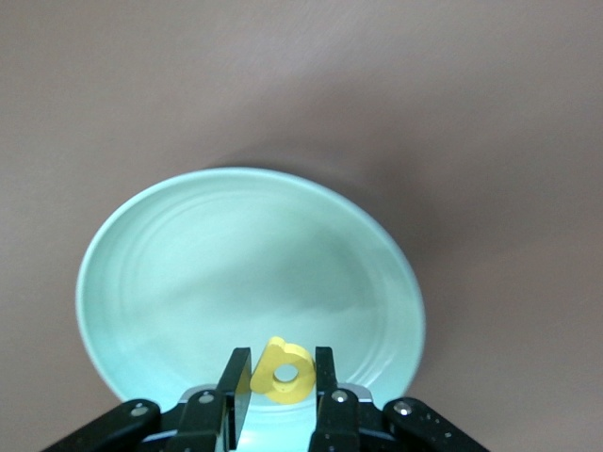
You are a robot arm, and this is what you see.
- which one closer to camera, pixel (455, 325) or pixel (258, 134)?
1. pixel (258, 134) 2. pixel (455, 325)
- 1
- Compare the depth of pixel (573, 326) and pixel (546, 58). Which is farther?
1. pixel (546, 58) 2. pixel (573, 326)
- 2
- Camera-to-green plate near (189, 273) range?
1. 21.8 cm 2. 10.8 cm
- 1
- If I'm looking through this camera, how far away is pixel (124, 308)?
1. 22.4 cm 2. 33.7 cm
- 1
- Report the depth value at pixel (63, 197).
1. 40.7 cm 2. 21.2 cm
- 2
- Depth to pixel (399, 379), please.
1. 10.4 cm 2. 7.2 cm 3. 14.8 cm 4. 21.3 cm
- 4
